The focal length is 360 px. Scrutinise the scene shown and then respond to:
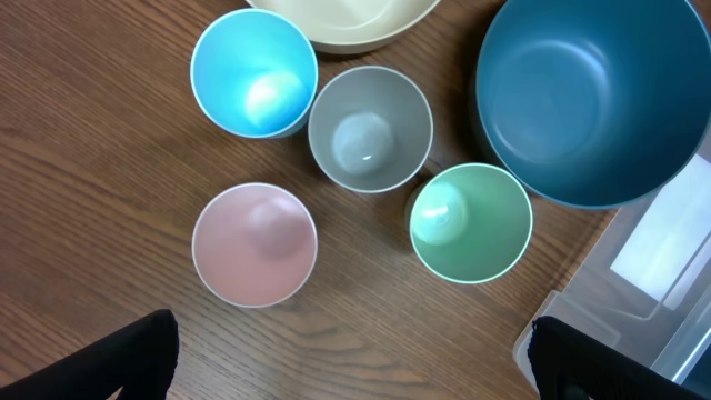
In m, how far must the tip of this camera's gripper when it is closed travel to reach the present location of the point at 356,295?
0.22

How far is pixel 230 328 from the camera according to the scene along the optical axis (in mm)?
307

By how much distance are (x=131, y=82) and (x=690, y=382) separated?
1.798 feet

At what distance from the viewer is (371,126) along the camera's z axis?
11.81 inches

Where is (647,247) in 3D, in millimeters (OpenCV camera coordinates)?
(253, 40, 312)

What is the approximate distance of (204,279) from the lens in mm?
217

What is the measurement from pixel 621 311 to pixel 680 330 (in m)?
0.06

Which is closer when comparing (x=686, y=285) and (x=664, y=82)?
(x=664, y=82)

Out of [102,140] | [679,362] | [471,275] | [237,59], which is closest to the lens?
[471,275]

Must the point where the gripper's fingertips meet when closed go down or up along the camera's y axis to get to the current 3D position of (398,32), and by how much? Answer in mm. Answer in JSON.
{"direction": "up", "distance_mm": 148}

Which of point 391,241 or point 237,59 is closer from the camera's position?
point 237,59

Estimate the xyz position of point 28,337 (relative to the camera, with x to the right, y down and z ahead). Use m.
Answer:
(-0.276, 0.114, 0.300)

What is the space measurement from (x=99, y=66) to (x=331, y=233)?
0.772 ft

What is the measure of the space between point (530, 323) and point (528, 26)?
250 mm

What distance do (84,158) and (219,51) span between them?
0.16m

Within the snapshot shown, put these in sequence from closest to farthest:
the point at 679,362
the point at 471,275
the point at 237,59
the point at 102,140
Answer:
the point at 471,275
the point at 237,59
the point at 102,140
the point at 679,362

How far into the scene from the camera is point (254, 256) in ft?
0.94

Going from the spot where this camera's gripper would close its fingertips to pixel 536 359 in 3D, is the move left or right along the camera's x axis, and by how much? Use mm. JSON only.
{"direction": "right", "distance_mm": 47}

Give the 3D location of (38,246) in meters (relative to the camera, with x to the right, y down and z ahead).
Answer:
(-0.266, 0.037, 0.297)

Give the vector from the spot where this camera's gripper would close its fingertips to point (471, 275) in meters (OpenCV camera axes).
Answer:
(0.075, 0.014, 0.140)

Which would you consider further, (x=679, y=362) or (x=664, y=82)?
(x=679, y=362)

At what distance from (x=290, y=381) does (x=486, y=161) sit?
24.9 centimetres

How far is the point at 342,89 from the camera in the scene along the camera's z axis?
23.8 centimetres

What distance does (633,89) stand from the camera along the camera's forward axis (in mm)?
292

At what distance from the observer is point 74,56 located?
0.29 metres

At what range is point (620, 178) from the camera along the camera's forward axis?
0.28 meters

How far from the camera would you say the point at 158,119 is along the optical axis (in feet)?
0.97
